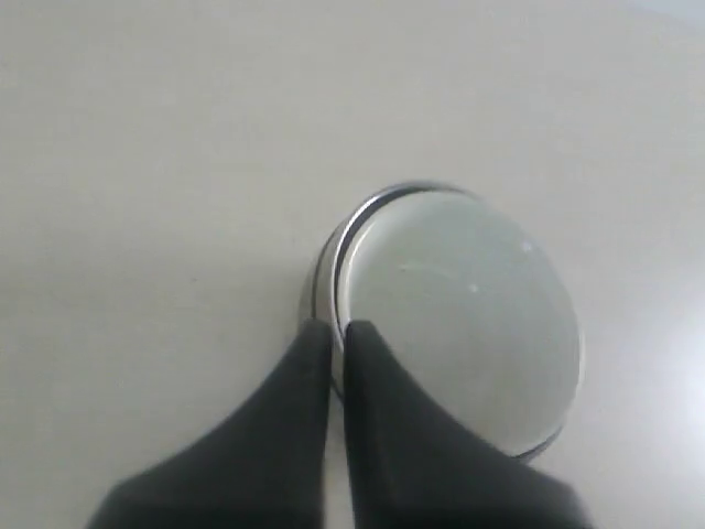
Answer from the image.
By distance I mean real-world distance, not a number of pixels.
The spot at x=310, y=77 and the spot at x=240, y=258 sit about 16.5 centimeters from each other.
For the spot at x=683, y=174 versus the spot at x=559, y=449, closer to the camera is the spot at x=559, y=449.
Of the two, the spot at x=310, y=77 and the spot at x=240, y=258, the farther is the spot at x=310, y=77.
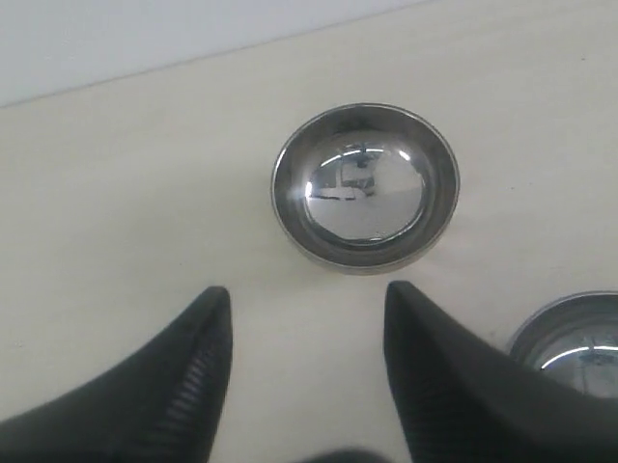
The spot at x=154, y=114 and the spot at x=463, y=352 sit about 47.4 centimeters from each other.
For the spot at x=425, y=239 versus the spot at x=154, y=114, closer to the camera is the spot at x=425, y=239.
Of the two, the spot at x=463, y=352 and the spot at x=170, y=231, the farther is the spot at x=170, y=231.
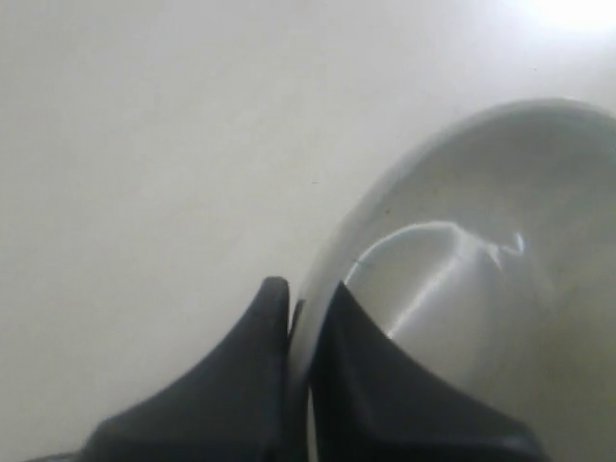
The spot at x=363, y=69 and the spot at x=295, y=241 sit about 16.5 centimeters from each other.
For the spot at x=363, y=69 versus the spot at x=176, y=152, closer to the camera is the spot at x=176, y=152.
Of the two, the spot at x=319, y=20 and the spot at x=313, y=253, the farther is the spot at x=319, y=20.
